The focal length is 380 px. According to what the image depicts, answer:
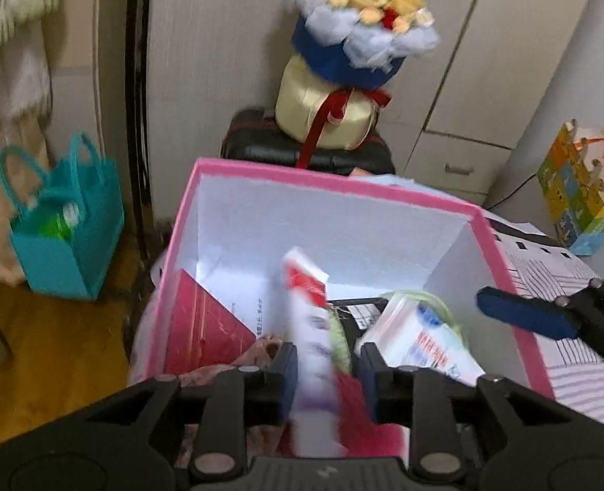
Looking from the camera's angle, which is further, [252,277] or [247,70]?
[247,70]

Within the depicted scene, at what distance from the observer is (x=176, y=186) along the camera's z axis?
1.008 metres

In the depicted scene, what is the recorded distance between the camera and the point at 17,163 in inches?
28.21

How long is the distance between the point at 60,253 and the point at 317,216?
0.646 m

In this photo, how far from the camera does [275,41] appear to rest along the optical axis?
758mm

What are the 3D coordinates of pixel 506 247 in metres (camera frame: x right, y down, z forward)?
(0.264, 0.001, 0.450)

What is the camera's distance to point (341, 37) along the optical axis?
0.510m

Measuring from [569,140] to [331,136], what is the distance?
1.816 feet

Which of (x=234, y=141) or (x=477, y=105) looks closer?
(x=234, y=141)

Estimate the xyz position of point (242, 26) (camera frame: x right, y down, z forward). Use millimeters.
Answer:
(-132, -468, 723)

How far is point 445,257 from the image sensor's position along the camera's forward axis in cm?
29.8

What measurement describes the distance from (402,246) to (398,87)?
0.719 m

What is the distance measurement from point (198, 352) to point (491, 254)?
0.201 metres

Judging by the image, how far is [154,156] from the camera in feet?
3.034

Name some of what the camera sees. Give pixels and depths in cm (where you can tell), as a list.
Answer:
- white-and-red tube (308, 305)
- open pink box (336, 186): 25.3 cm

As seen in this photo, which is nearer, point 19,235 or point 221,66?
point 19,235

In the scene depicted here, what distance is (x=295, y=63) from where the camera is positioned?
68.1cm

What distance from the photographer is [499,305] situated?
183 mm
